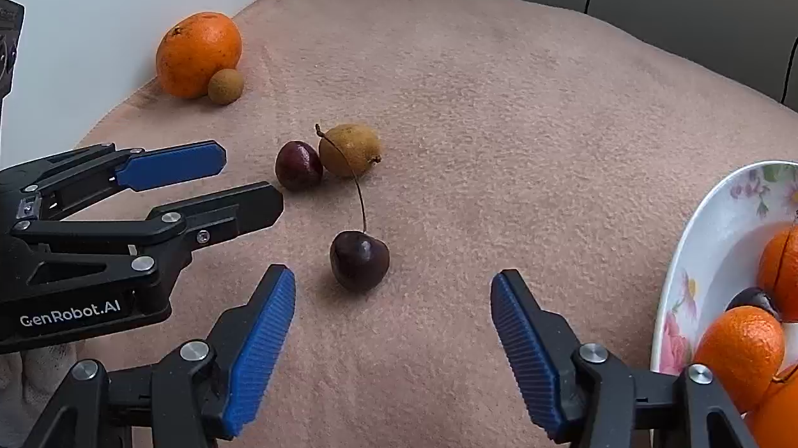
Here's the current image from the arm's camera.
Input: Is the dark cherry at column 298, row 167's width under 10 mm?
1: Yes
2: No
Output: 2
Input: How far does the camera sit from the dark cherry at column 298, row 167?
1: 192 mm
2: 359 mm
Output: 1
